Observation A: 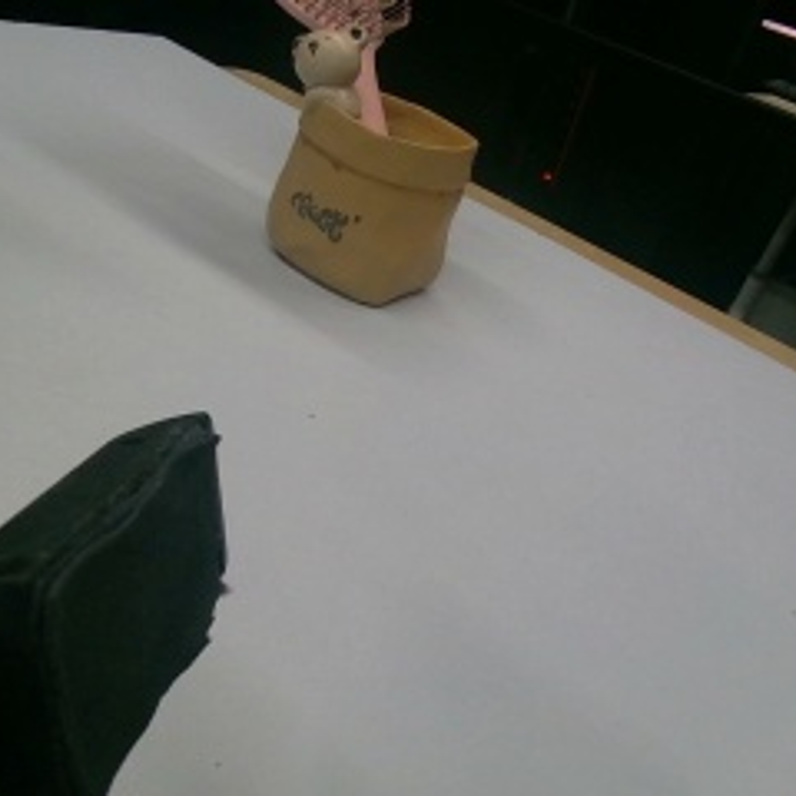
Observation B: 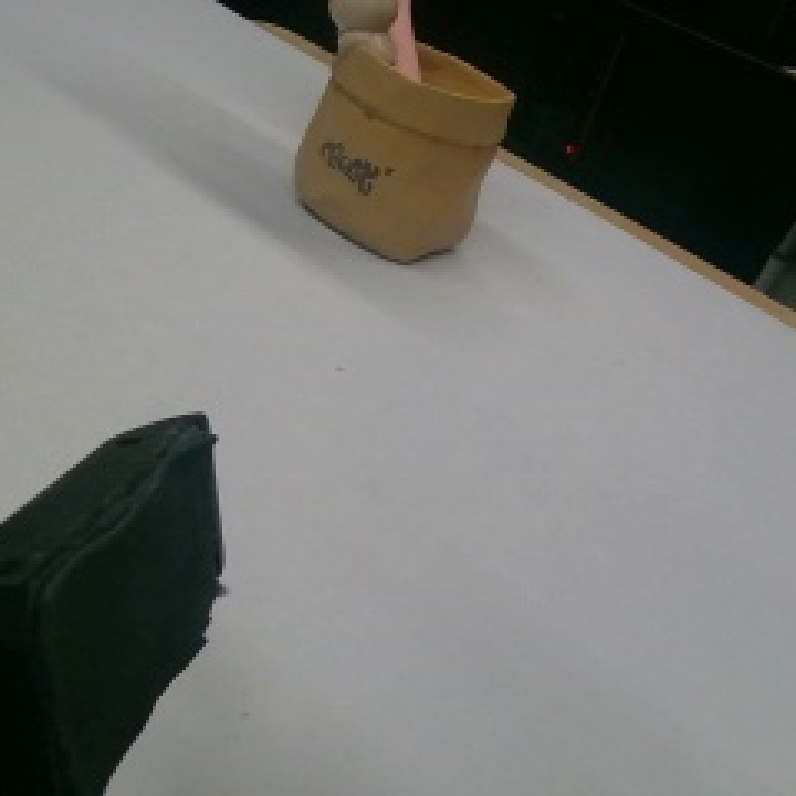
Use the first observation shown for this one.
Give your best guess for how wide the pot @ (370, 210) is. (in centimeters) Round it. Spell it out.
Seven centimetres.
